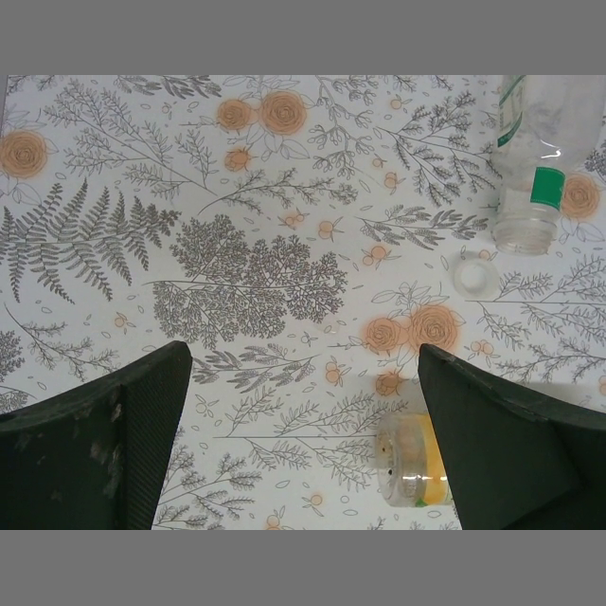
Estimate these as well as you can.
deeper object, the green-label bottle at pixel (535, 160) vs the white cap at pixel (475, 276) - The white cap.
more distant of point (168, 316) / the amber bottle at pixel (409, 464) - Point (168, 316).
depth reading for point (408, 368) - 30.1cm.
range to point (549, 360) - 30.5cm.
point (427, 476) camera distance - 23.5cm.
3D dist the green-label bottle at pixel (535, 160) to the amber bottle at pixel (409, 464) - 23.2cm.
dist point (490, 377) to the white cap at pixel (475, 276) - 22.9cm.
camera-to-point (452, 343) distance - 30.4cm.
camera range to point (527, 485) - 7.7cm.
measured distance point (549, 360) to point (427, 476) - 15.8cm.
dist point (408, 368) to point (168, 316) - 19.9cm.
